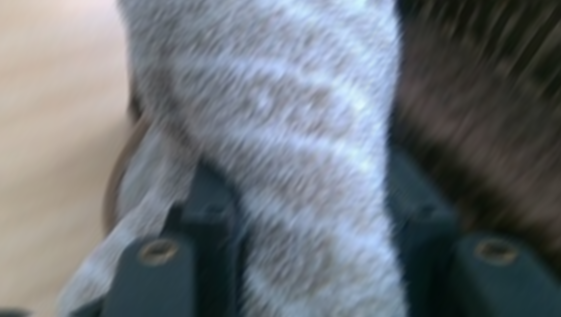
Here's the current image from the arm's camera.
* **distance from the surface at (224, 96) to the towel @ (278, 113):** 0.011 m
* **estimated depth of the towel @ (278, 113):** 0.083 m
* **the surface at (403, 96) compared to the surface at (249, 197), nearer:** The surface at (249, 197)
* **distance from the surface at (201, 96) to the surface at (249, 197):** 0.021 m
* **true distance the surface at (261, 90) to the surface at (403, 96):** 0.213 m
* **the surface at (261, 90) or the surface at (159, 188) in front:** The surface at (261, 90)
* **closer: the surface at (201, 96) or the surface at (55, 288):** The surface at (201, 96)
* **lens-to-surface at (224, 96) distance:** 0.084 m
